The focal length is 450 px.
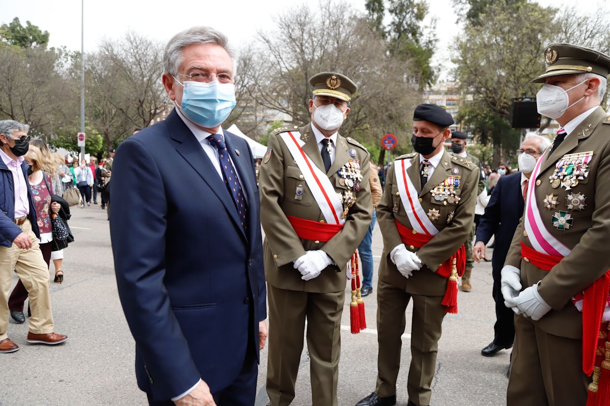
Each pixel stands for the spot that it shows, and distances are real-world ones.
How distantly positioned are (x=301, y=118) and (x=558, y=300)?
23.2m

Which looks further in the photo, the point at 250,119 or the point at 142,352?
the point at 250,119

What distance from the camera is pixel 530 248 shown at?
2.39m

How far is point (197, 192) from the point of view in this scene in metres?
1.67

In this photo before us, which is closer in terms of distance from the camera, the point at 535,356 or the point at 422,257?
the point at 535,356

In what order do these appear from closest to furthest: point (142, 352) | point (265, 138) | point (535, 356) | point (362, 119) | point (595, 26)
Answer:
point (142, 352), point (535, 356), point (595, 26), point (362, 119), point (265, 138)

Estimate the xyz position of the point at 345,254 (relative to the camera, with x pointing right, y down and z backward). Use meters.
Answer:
(0.27, 0.34, -2.95)

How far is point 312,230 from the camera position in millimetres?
3014

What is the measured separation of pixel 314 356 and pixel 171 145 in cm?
187

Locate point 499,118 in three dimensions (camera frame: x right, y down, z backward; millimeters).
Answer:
(14186, -6138, -33094)

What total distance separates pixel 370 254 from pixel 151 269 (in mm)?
4850

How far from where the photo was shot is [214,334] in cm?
177

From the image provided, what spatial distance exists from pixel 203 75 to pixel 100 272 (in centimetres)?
580

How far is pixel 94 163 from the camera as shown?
1877 cm

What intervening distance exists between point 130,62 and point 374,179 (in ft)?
83.0

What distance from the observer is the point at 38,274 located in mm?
4242

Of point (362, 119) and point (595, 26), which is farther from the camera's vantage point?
point (362, 119)

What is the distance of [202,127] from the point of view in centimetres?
185

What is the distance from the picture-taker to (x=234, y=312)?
184cm

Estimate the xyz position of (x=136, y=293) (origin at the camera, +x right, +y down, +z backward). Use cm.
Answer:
(-55, 30, -149)

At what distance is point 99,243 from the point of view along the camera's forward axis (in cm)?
900

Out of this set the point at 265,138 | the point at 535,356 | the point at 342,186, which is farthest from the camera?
the point at 265,138

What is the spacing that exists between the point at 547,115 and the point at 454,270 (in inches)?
51.6
